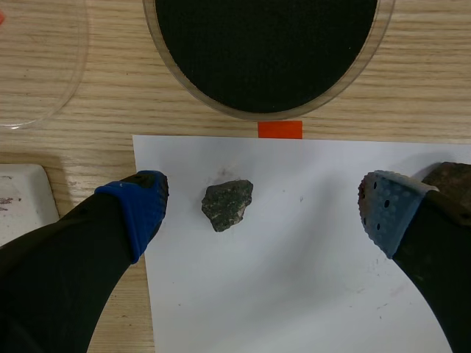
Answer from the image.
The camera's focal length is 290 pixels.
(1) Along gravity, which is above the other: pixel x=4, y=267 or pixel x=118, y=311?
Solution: pixel x=4, y=267
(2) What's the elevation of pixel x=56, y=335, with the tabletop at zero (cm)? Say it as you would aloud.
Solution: nine centimetres
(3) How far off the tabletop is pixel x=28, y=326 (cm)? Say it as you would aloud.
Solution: nine centimetres
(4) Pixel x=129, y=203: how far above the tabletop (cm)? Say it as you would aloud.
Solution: five centimetres
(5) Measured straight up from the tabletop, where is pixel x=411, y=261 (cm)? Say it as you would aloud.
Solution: five centimetres
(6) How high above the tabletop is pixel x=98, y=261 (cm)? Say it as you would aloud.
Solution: six centimetres
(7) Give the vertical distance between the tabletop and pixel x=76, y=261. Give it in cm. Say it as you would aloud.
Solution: seven centimetres
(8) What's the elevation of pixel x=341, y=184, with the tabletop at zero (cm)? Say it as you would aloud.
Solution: zero centimetres
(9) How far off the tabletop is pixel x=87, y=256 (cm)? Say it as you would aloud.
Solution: seven centimetres
